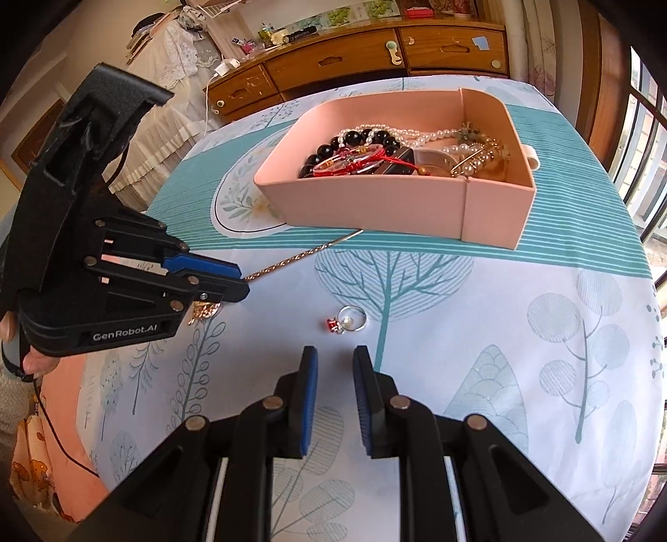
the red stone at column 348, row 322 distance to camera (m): 0.143
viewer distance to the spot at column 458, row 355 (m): 0.114
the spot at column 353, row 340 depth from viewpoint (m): 0.138
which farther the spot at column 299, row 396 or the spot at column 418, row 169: spot at column 418, row 169
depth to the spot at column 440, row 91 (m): 0.153
